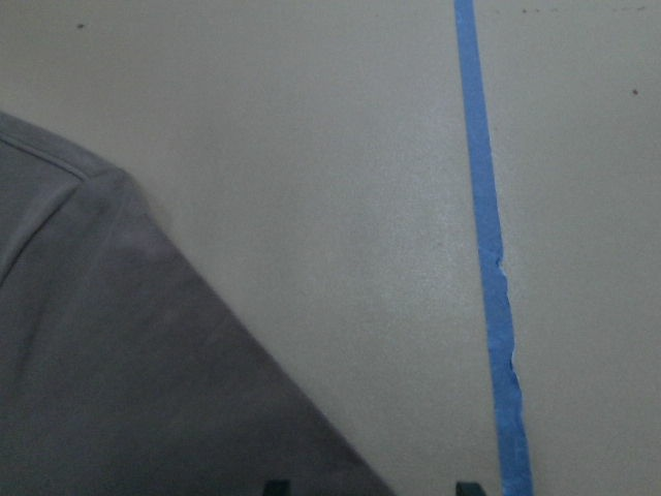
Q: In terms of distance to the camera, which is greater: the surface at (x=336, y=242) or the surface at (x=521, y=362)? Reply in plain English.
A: The surface at (x=336, y=242) is more distant.
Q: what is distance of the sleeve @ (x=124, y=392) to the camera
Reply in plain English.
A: The sleeve @ (x=124, y=392) sits about 18.0 cm away.
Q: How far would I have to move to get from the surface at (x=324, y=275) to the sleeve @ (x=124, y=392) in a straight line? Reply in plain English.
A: That's roughly 8.8 cm.
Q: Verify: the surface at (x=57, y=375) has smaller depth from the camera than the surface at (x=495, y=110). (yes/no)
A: yes
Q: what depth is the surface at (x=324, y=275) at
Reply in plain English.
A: Approximately 19.7 cm.
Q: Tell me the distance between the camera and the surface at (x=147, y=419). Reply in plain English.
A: Estimated at 17.5 cm.
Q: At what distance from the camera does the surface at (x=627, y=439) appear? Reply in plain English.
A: That's 16.3 cm.
